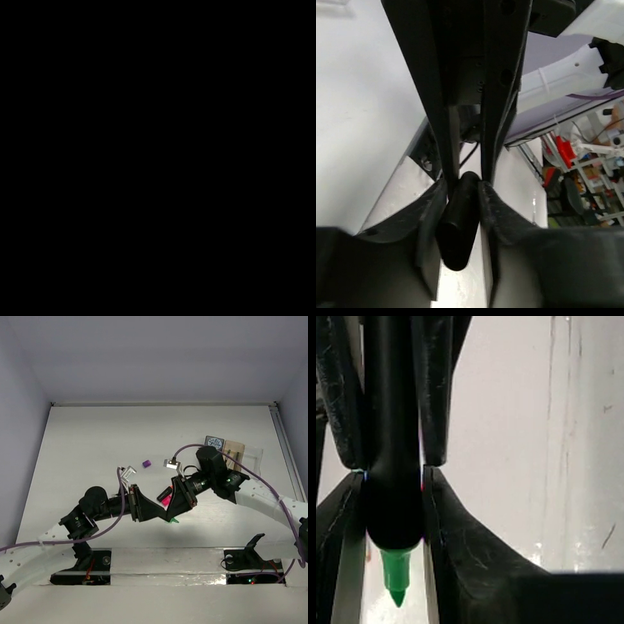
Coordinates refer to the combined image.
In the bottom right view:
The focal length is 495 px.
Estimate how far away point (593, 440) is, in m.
0.357
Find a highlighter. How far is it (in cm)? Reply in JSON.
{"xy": [391, 385], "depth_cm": 13.1}
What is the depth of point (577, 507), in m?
0.357
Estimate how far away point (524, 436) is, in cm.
42.3
